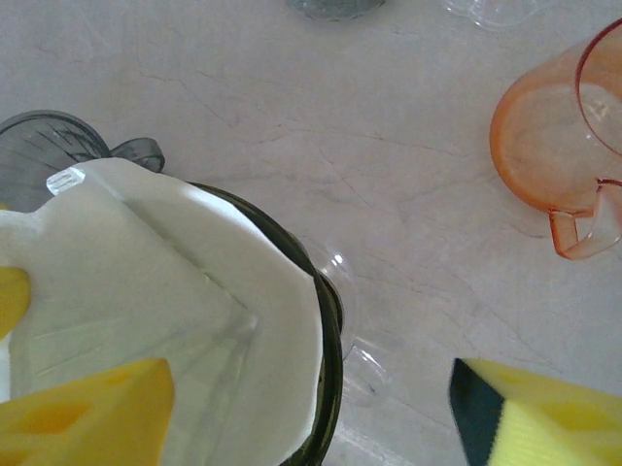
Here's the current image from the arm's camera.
- the coffee filter @ column 146, row 282 offset from gripper (L/R): 0.053 meters to the left
- fingertip advance needed to reach the coffee filter @ column 146, row 282: 0.034 meters
